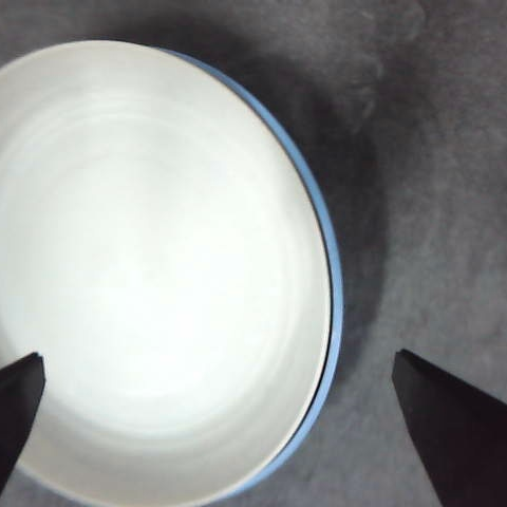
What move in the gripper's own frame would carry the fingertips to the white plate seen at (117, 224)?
Left 5.0 centimeters, then up 0.0 centimeters, then forward 11.9 centimeters.
